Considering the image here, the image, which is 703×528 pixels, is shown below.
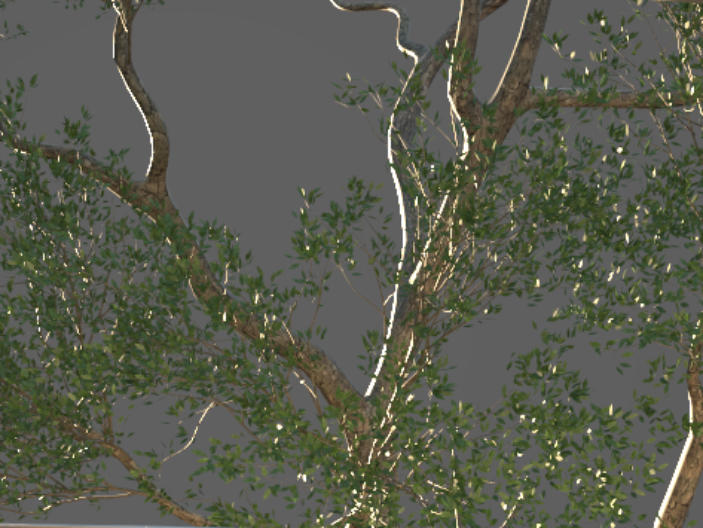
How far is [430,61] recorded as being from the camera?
15202 mm

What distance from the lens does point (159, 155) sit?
11.3 meters

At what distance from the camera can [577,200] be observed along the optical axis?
8361 mm

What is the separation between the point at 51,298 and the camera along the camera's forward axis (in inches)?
392

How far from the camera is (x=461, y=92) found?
12.1 meters

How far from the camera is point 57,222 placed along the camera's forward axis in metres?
9.37

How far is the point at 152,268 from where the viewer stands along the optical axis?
31.7 ft

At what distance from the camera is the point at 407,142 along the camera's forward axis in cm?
1464

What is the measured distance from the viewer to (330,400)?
12734mm
